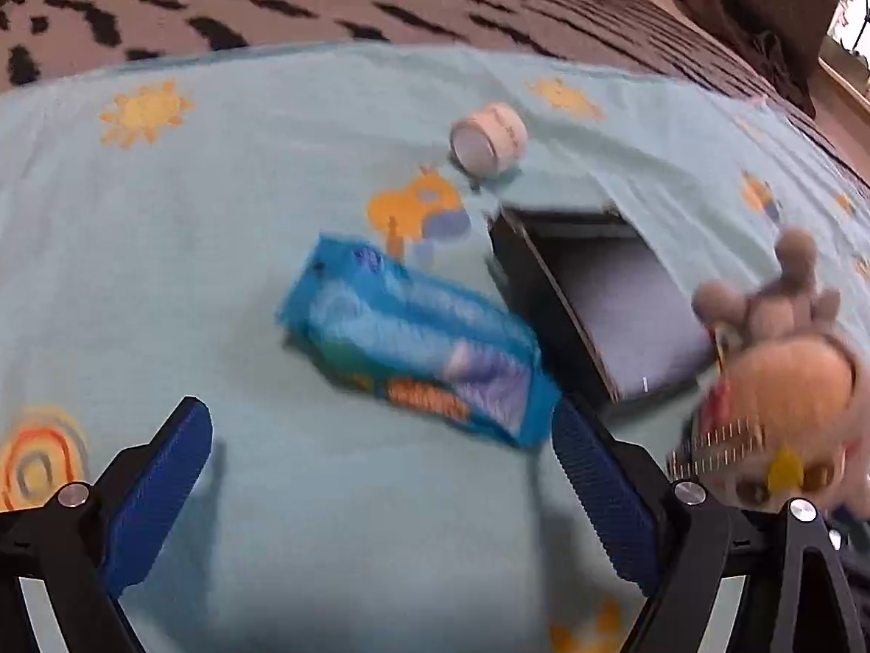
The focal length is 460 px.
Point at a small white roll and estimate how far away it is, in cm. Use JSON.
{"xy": [488, 141], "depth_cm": 20.2}
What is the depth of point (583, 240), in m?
0.165
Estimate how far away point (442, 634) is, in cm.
9.6
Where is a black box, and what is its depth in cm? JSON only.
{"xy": [605, 304], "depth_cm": 14.4}
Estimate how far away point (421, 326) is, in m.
0.144
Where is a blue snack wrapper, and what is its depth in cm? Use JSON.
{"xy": [422, 347], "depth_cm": 13.9}
